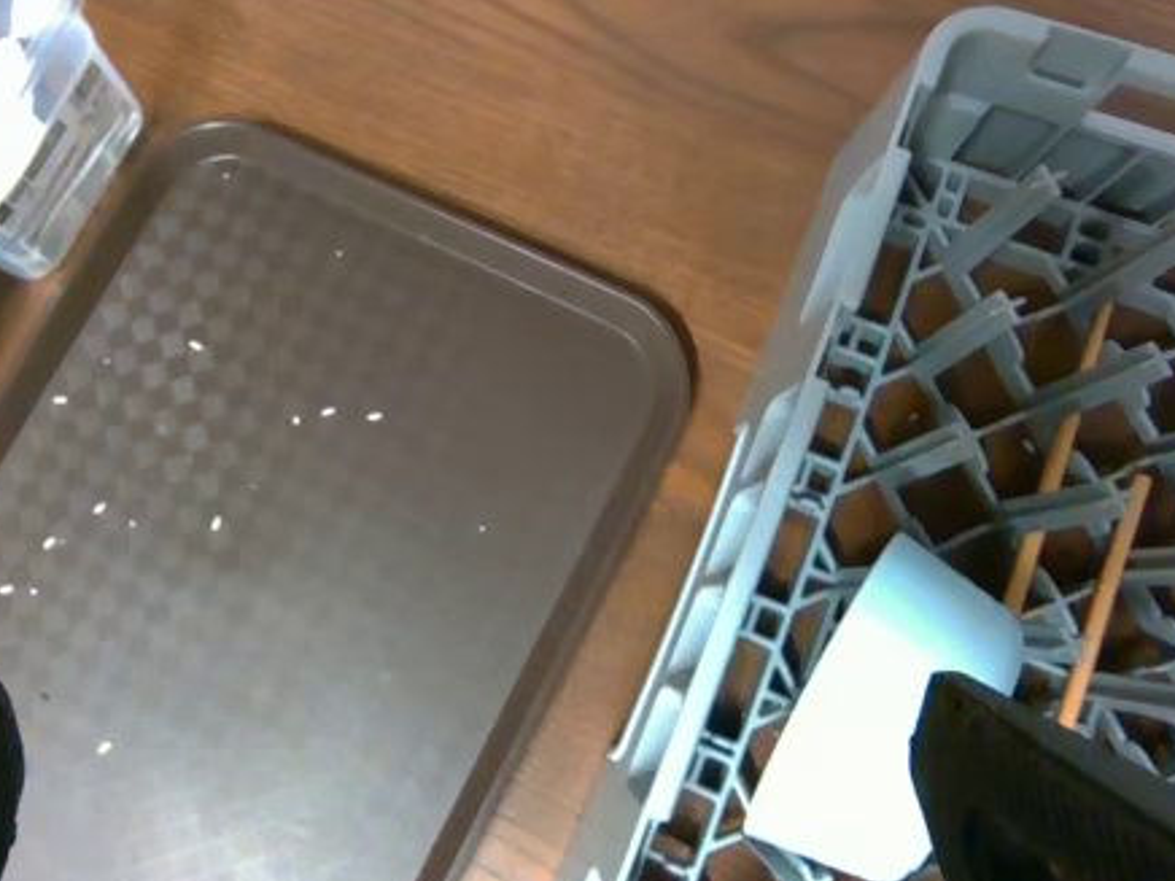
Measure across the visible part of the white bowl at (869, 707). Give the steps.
True size ≈ 10.0 cm
Edge pixels: (818, 862), (964, 580)
Apparent size = √((964 − 818)² + (862 − 580)²) = 318 px
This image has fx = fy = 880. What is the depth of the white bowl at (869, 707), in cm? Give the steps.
Depth = focal length × true size / apparent size = 880 × 10.0 / 318 = 27.7 cm
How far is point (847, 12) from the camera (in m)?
0.442
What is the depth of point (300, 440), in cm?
41.9
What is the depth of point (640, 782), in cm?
30.8
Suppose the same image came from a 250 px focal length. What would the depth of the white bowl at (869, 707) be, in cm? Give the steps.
Depth = focal length × true size / apparent size = 250 × 10.0 / 318 = 7.9 cm
